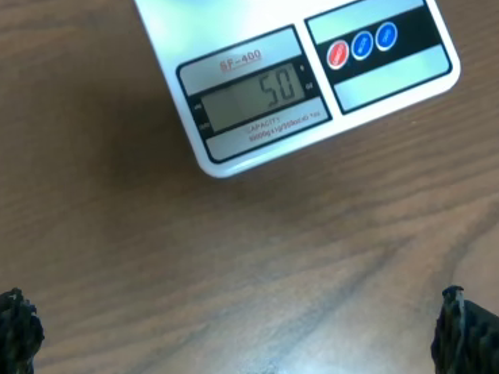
- Gripper-frame vertical error to the scale @ column 346, row 54 (cm)?
- 2.4 centimeters up.
- need to line the fingers up with the scale @ column 346, row 54, which way, left or right?
- Right.
- Find the depth of the scale @ column 346, row 54. Answer in cm.
- ~23.4 centimeters.
